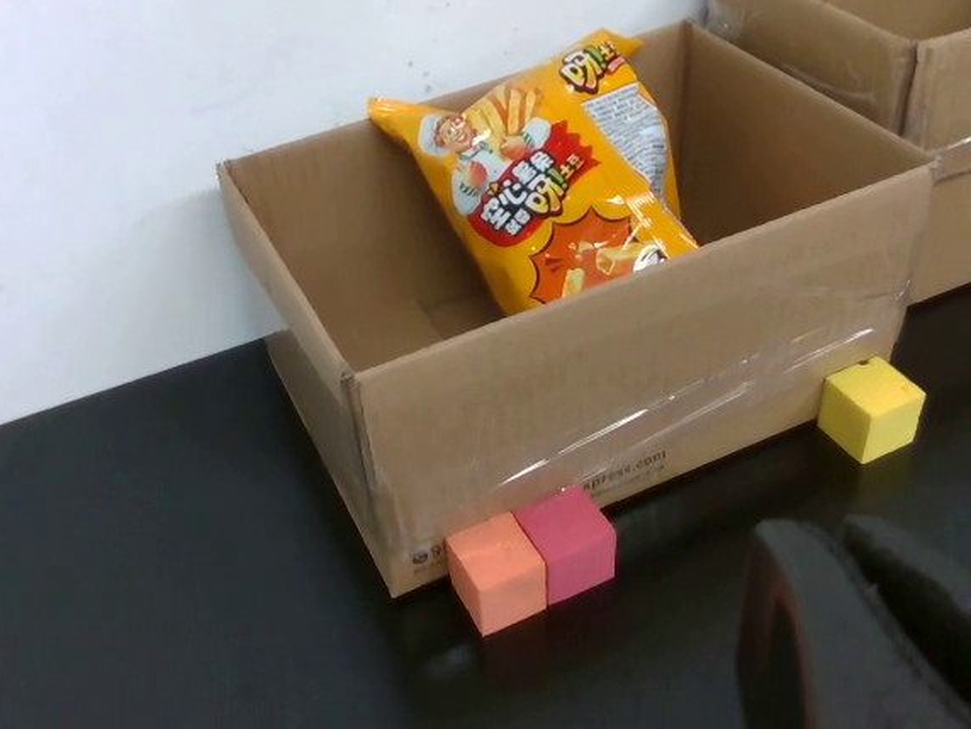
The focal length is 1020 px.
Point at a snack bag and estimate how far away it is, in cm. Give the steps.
Position in the image: (555, 186)
Endpoints: (442, 206), (670, 138)
Size in the image = sqrt((670 - 442)^2 + (206 - 138)^2) = 238 px
Real size ≈ 13.5 cm
Distance = focal length * real size / size in the image = 1020 * 13.5 / 238 = 57.9 cm
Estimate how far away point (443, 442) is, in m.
0.456
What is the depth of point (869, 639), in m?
0.085
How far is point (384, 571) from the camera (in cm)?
51.0
